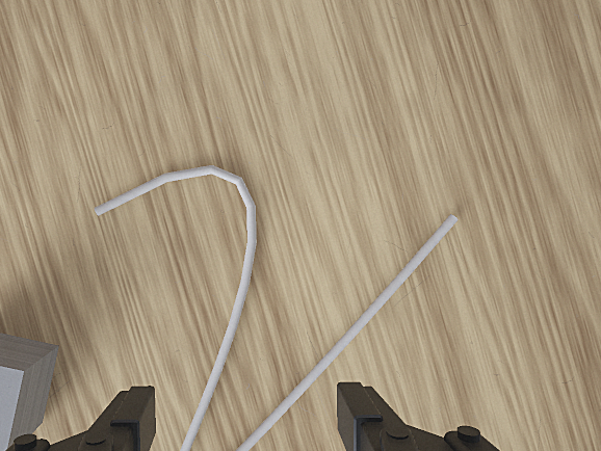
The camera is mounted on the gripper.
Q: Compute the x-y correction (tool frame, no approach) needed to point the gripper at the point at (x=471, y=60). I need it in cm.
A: 11.4 cm to the right; 12.7 cm up
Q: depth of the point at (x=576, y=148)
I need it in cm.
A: 24.6 cm
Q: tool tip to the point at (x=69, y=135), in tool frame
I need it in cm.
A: 8.8 cm to the left; 9.0 cm up; 11.2 cm forward
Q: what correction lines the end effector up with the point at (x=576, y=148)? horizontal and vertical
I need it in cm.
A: 16.6 cm to the right; 8.3 cm up
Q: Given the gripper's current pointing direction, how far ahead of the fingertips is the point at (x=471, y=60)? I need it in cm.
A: 11.3 cm
